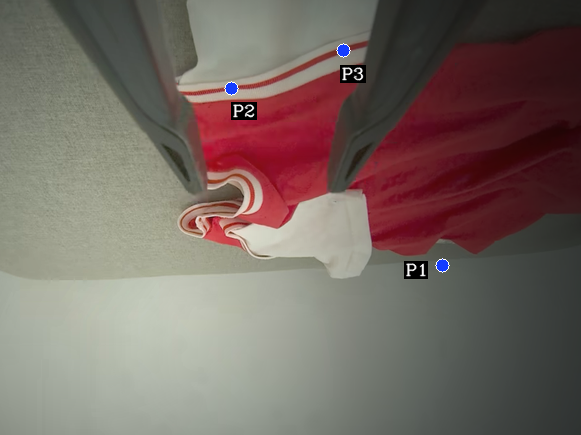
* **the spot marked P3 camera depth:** 176 mm
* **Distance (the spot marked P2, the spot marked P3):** 70 mm
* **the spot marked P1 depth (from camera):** 736 mm
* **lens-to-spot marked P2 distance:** 178 mm
